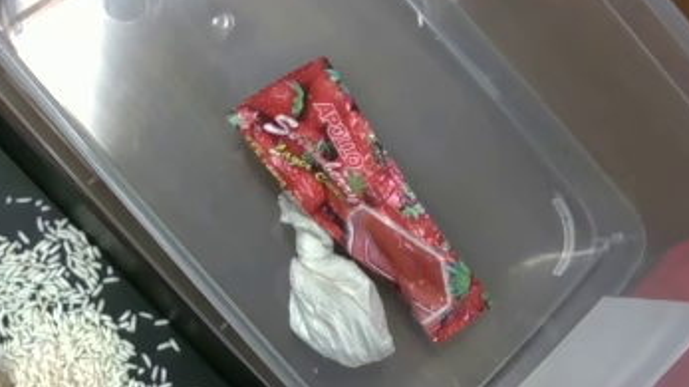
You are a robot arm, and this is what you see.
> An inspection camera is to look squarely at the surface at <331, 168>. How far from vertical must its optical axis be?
9 deg
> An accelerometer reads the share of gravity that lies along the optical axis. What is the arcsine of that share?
71 deg
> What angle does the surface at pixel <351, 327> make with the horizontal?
21 deg
